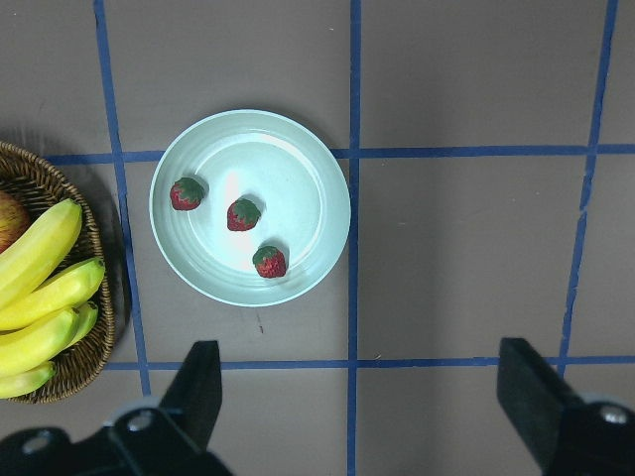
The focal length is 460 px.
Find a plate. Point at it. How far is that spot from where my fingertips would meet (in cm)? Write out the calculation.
Where the fingertips would meet: at (358, 349), depth ≈ 15.9 cm
Plate: at (298, 159), depth ≈ 45.4 cm
Forward = object depth − fingertip depth = 45.4 − 15.9 = 29.5 cm
Right of the fingertips ≈ -3.8 cm
Down from the fingertips ≈ -11.4 cm
Distance = √(forward² + right² + down²) = √(29.5² + (-3.8)² + (-11.4)²) = 31.9 cm
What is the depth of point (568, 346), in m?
0.520
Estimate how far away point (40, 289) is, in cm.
43.2
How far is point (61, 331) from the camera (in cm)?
42.5
